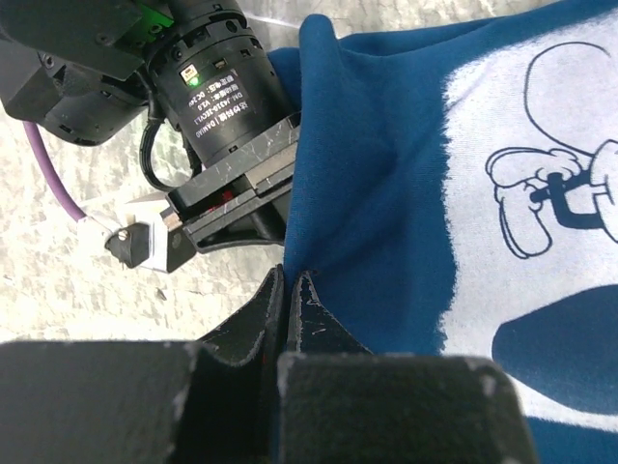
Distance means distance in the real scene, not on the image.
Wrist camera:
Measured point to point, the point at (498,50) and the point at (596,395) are 16.6 centimeters apart.
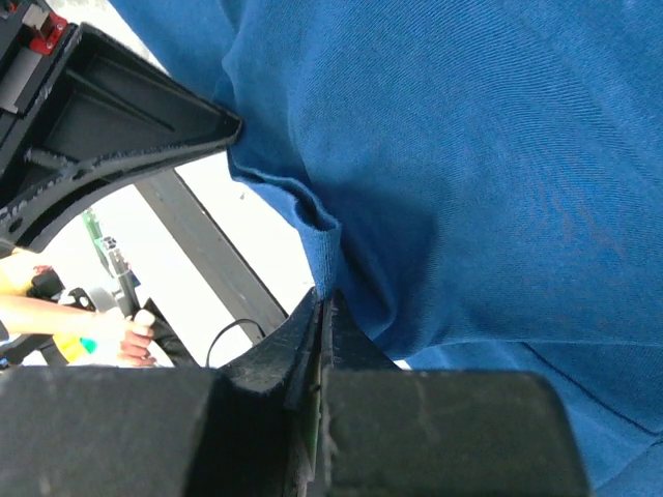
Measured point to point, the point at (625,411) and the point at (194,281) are 44.6 centimeters apart.
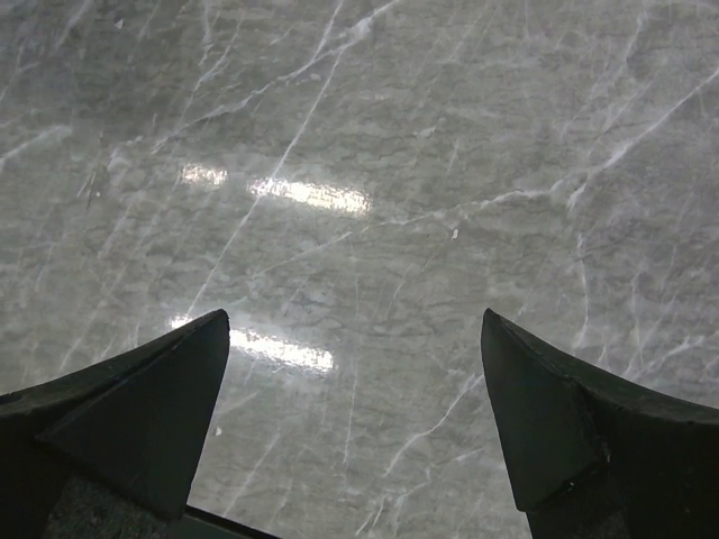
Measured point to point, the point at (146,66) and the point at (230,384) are 29.8 centimeters apart.
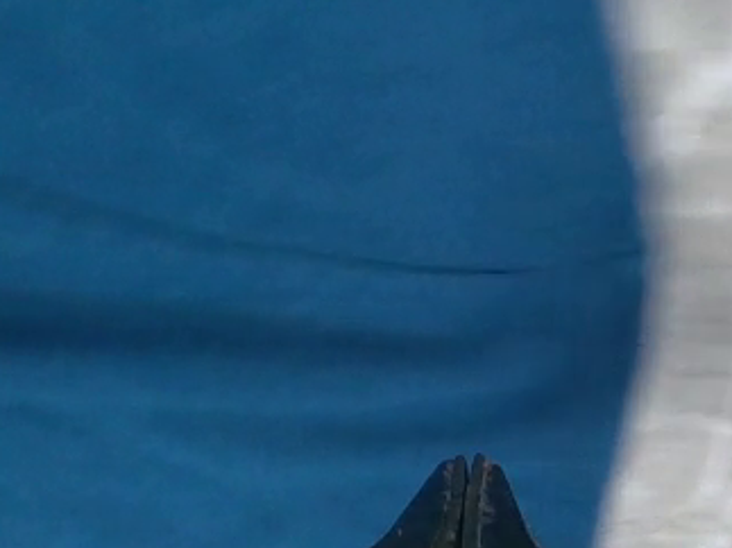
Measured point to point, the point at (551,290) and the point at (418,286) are 2.7 centimeters apart.
